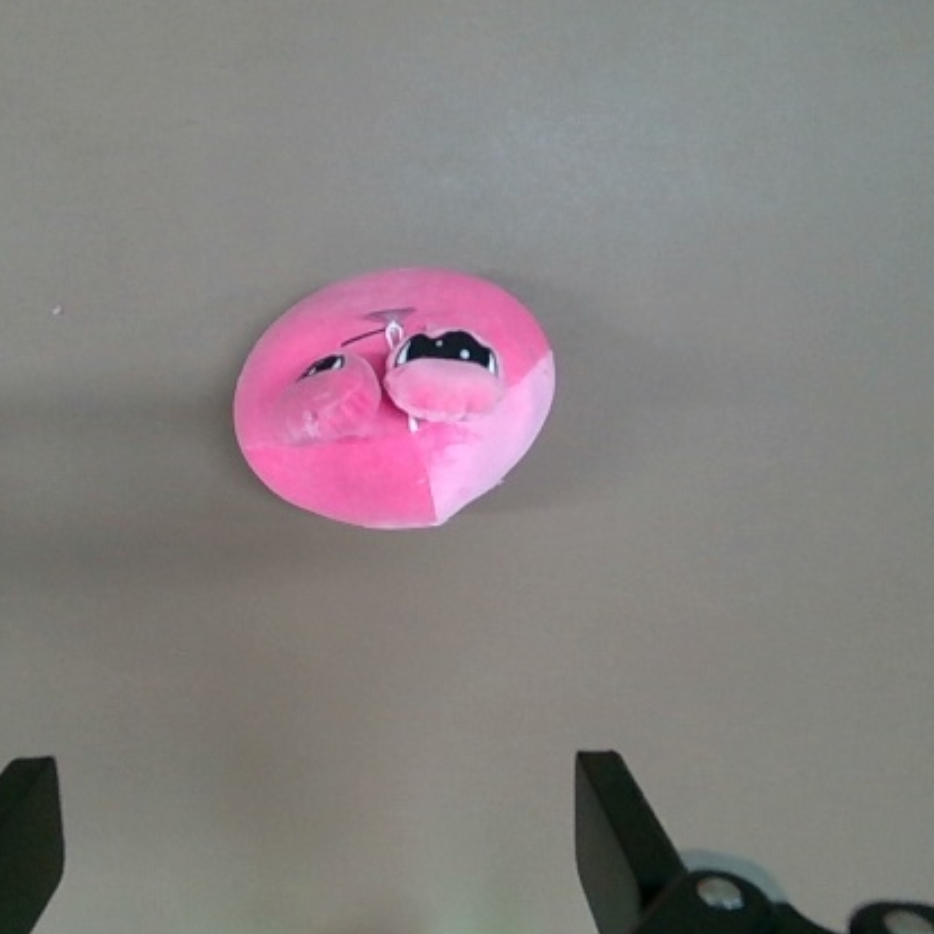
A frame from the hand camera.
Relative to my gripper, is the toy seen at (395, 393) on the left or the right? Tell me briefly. Going by the photo, right.
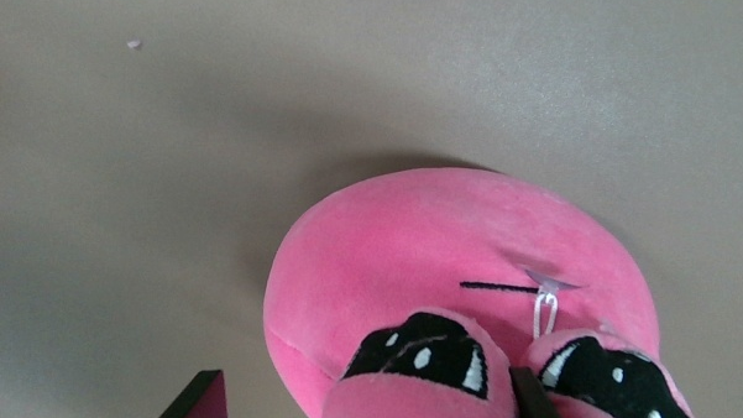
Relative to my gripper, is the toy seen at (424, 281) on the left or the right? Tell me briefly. Going by the photo, right.
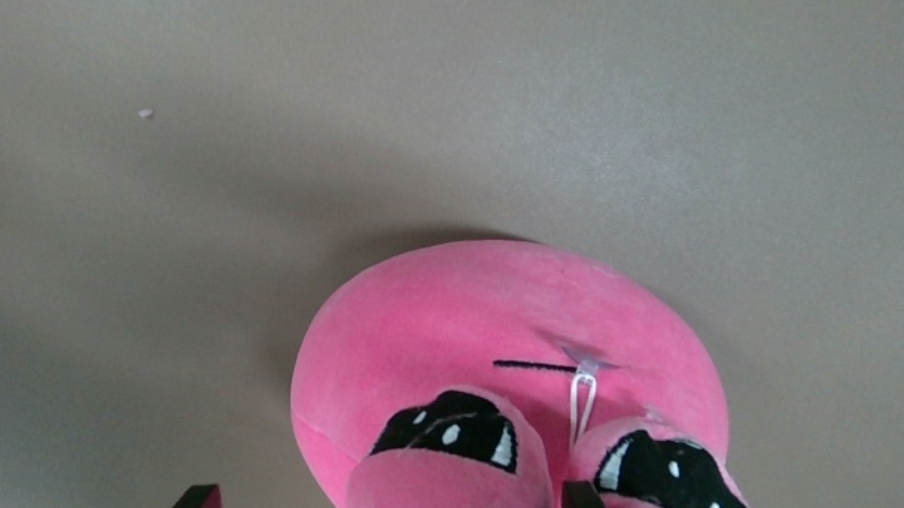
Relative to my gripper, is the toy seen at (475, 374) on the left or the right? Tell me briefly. Going by the photo, right.
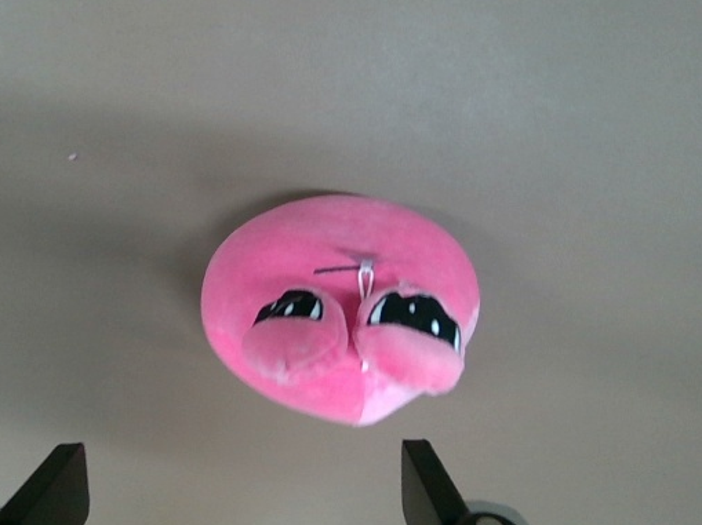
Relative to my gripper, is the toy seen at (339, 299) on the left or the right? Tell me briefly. Going by the photo, right.
